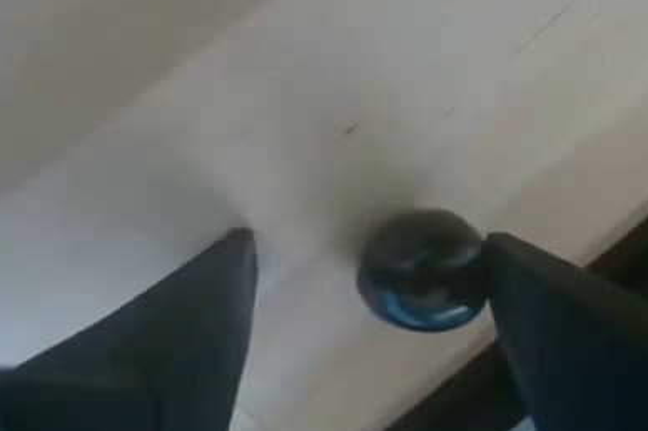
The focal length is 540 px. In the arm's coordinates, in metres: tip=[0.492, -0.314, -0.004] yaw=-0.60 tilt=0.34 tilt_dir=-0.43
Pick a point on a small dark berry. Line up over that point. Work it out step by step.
Small dark berry: at (421, 269)
Where the gripper would land: (357, 258)
Gap right in the picture ≈ 0.003 m
Gap up in the picture ≈ 0.007 m (measured in the arm's xy plane; from this camera angle, the point appears below the landing spot)
Picture right, in the arm's axes = (cos(yaw), sin(yaw)) = (cos(-0.60), sin(-0.60)) = (0.825, -0.565)
Picture up, in the arm's axes = (-sin(yaw), cos(yaw)) = (0.565, 0.825)
Move = gap right * picture right + gap up * picture up = 0.003 * (0.825, -0.565) + 0.007 * (0.565, 0.825) = (0.006, 0.004) m
New position = tip + move = (0.492, -0.314) + (0.006, 0.004) = (0.498, -0.310) m
Length of the move = sqrt(0.006^2 + 0.004^2) = 0.007 m
Lined up already (within 0.02 m)? 0.007 < 0.02, so yes
